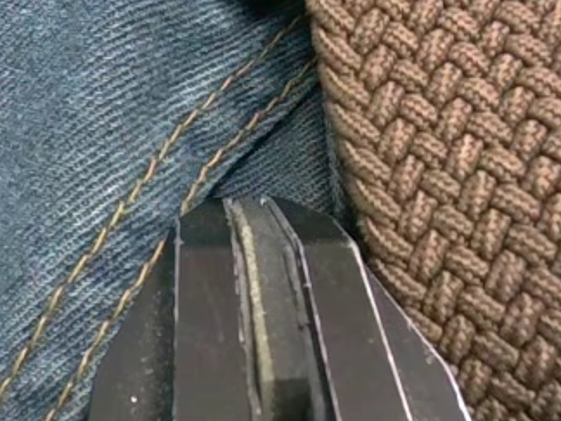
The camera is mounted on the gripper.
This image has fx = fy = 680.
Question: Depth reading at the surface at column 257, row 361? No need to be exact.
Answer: About 0.06 m

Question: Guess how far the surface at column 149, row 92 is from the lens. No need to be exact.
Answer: About 0.09 m

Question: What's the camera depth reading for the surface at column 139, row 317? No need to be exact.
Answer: About 0.07 m

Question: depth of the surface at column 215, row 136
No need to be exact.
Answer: About 0.09 m

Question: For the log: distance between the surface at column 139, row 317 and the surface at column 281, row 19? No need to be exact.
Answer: About 0.05 m

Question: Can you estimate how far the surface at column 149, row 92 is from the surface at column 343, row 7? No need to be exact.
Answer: About 0.03 m

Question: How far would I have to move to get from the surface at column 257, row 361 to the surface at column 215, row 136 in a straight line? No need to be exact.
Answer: About 0.04 m

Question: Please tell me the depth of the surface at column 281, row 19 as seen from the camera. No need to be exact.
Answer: About 0.10 m

